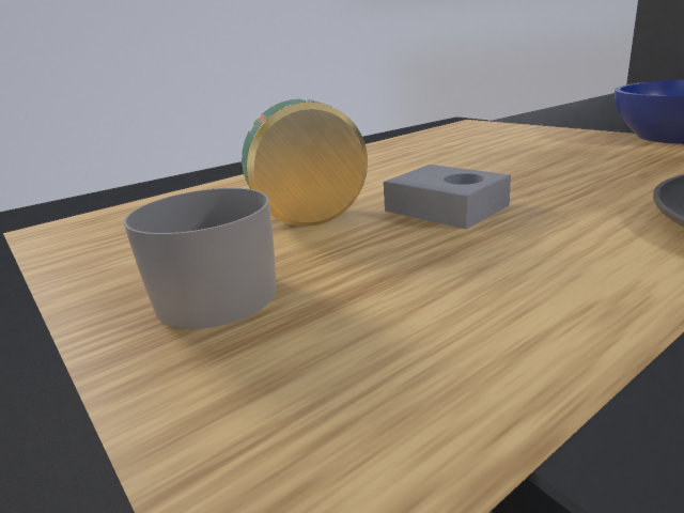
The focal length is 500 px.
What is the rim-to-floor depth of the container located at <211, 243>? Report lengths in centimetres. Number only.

4.6

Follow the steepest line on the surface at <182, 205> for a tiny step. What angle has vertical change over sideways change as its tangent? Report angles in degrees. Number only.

89

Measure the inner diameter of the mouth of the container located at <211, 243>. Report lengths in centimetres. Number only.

6.8

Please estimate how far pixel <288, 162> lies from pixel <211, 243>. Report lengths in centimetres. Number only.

12.6

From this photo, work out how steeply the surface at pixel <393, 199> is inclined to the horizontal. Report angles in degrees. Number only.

90

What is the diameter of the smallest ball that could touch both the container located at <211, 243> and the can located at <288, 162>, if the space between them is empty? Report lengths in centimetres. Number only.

5.1

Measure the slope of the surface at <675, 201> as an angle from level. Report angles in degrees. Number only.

19

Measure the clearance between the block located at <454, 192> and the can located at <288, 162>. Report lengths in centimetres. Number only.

1.5

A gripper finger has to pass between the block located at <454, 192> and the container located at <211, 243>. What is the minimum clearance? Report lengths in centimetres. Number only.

12.1

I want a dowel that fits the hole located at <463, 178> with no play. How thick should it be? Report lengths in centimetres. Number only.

2.8

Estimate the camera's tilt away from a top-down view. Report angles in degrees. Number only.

66

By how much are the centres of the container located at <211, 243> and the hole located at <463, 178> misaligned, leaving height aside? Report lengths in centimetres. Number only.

19.0

